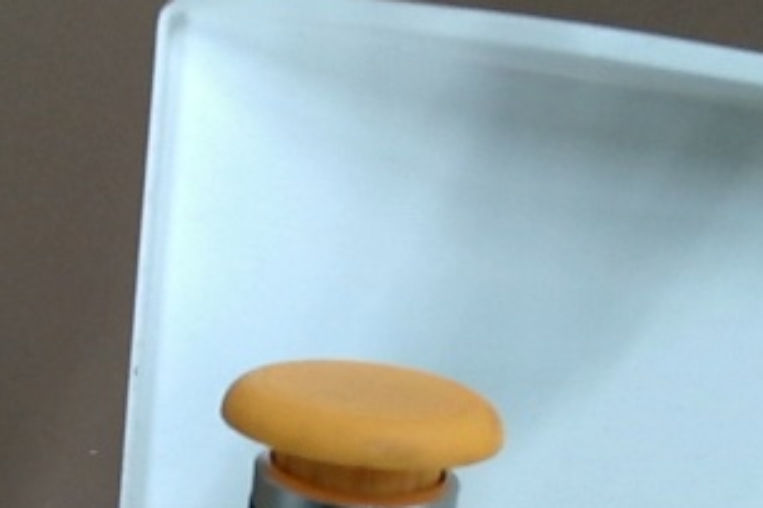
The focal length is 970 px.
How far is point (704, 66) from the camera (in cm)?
19.9
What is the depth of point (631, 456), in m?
0.246
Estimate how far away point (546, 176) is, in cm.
22.2
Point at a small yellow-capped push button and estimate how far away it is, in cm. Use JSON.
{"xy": [361, 431], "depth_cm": 13.4}
